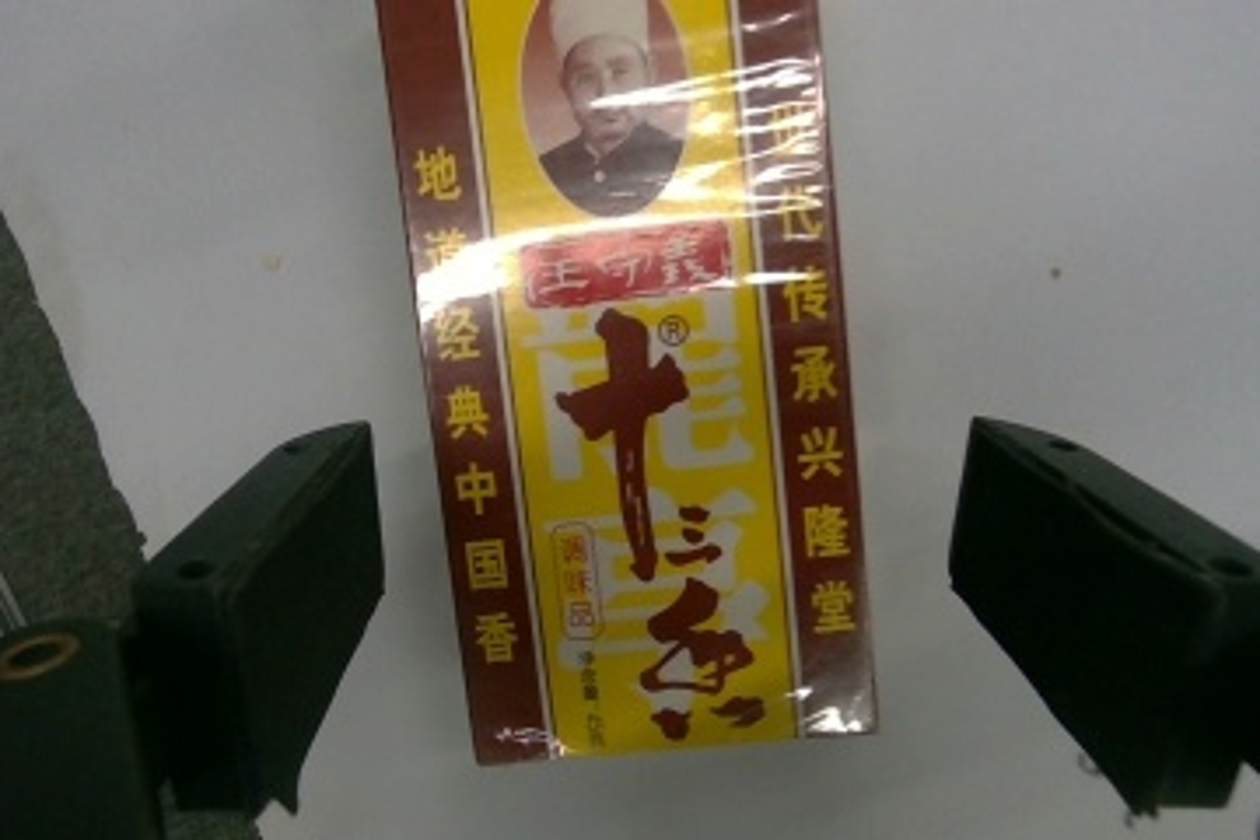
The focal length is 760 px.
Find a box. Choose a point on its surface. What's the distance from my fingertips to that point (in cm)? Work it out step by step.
Where the fingertips would meet: pixel (652, 470), depth ≈ 11.4 cm
Box: pixel (610, 120), depth ≈ 9.9 cm
Ahead = object depth - fingertip depth = 9.9 - 11.4 = -1.5 cm
Right of the fingertips ≈ -0.7 cm
Down from the fingertips ≈ -4.7 cm
Distance = √(ahead² + right² + down²) = √((-1.5)² + (-0.7)² + (-4.7)²) = 5.0 cm
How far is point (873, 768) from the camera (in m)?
0.135
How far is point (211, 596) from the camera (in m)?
0.061
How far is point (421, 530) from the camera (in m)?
0.135
